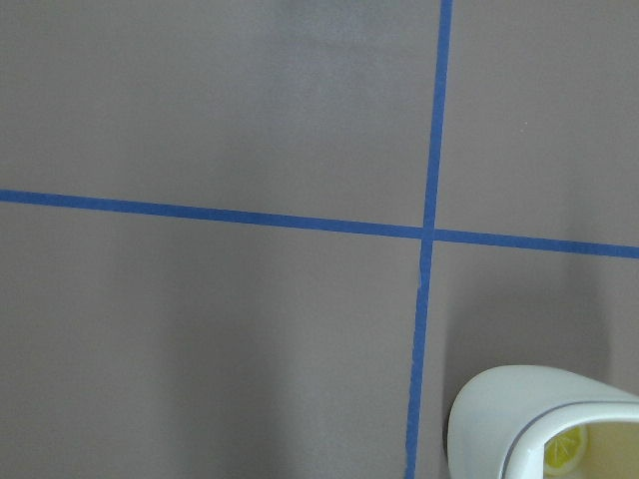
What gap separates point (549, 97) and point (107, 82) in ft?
1.25

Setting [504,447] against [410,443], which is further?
[410,443]

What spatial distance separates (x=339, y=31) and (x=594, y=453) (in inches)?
16.26

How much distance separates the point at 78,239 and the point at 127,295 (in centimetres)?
6.3

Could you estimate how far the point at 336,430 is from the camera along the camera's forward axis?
0.39 m

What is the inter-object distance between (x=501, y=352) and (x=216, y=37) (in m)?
0.36

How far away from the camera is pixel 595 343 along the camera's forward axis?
1.296ft

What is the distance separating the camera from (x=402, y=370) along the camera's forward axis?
0.39m

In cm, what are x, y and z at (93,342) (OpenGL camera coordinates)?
(-18.9, -8.7, -38.4)

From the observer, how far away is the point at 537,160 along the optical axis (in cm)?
40.0

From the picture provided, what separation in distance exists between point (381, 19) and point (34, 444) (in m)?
0.46

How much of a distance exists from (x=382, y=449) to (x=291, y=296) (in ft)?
0.49

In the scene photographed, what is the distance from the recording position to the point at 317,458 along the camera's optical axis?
0.39m

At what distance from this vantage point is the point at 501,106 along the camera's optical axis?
0.40 m

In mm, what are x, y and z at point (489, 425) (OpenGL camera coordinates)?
(111, -123, -303)

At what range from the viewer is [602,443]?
1.213 feet

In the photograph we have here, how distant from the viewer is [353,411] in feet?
1.27

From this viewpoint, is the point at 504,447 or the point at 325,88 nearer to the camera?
the point at 504,447

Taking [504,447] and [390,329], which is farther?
[390,329]

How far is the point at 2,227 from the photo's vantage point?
386mm

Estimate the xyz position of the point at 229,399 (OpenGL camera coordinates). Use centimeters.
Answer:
(-7.6, -13.5, -38.5)
